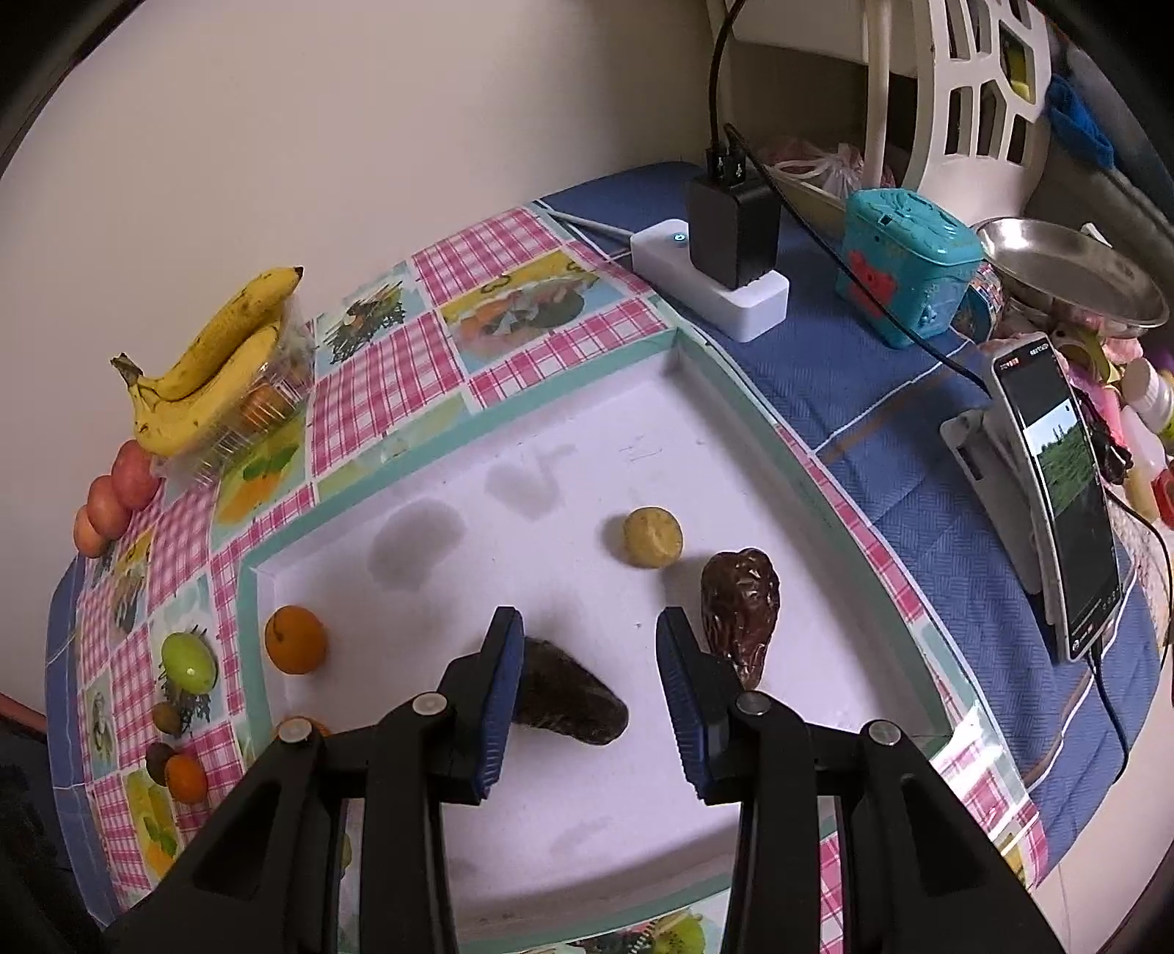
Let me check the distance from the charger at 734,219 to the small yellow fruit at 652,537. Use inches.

7 in

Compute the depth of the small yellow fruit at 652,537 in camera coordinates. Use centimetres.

18 cm

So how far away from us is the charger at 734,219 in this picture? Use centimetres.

19 cm

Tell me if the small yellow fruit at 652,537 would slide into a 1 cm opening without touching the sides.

no

